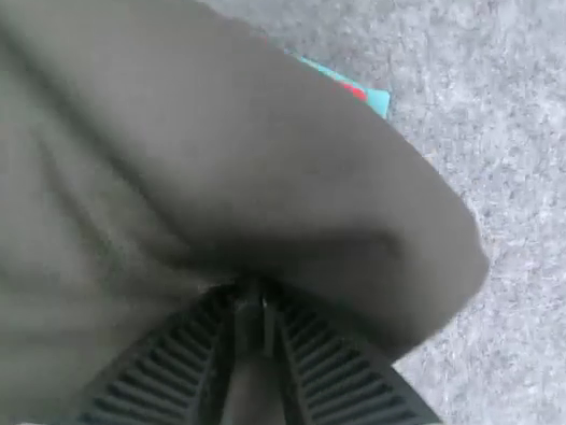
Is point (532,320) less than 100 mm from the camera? no
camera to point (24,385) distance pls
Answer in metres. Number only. 0.134
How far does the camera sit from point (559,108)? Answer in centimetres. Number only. 22.6
